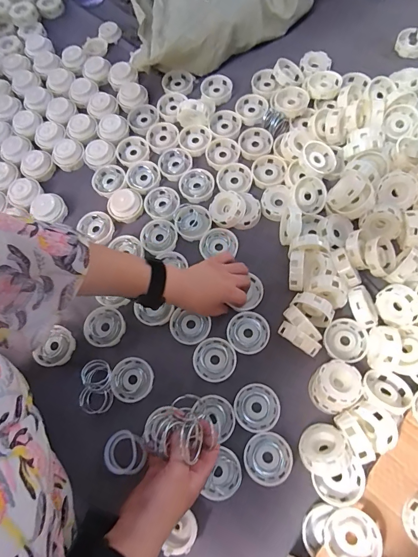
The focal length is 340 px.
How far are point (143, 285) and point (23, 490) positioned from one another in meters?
0.23

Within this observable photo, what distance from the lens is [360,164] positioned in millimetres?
524

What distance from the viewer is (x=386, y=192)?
1.698 ft

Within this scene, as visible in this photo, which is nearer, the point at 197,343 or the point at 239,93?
the point at 197,343

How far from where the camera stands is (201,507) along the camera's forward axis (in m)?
0.44

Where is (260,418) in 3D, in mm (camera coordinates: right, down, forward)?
(71, 191, 464)

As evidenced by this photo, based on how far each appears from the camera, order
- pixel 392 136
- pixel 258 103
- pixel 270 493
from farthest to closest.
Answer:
pixel 258 103 → pixel 392 136 → pixel 270 493

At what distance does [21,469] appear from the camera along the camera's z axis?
242 mm

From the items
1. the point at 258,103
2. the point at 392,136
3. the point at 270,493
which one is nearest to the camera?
the point at 270,493

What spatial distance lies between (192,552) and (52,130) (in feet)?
2.35

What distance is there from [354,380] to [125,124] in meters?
0.58

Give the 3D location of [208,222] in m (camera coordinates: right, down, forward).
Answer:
(-0.001, -0.096, 0.576)

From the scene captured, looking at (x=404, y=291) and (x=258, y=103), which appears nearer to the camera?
(x=404, y=291)

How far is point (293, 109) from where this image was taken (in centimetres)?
59.5

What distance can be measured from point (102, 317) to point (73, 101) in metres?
0.44

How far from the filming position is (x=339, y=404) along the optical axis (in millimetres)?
445

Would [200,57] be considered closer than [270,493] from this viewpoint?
No

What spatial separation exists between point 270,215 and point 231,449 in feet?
1.17

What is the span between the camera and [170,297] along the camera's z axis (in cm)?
43.0

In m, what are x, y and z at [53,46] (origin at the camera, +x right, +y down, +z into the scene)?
(-0.331, -0.493, 0.723)

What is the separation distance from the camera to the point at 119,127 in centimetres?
63.3

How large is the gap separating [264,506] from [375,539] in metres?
0.13

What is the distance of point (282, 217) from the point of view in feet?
1.81
